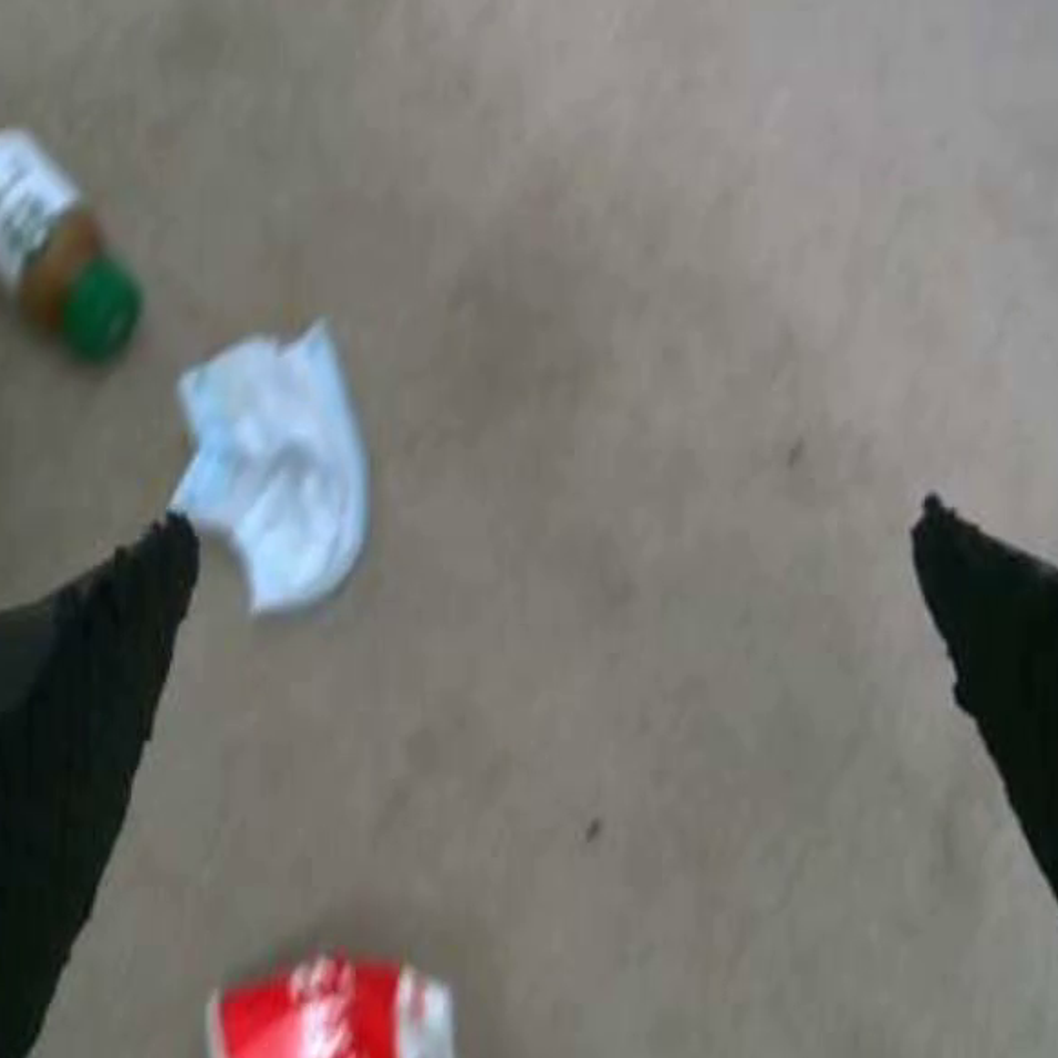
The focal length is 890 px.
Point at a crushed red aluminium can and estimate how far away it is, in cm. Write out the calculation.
Pixel: (332, 1046)
Edges: (208, 1043), (453, 1043)
Apparent size = 453 - 208 = 245 px
Real size: about 10.7 cm
Distance = focal length * real size / apparent size = 890 * 10.7 / 245 = 38.9 cm
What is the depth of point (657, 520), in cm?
53.5
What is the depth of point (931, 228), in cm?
66.7
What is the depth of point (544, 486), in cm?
52.3
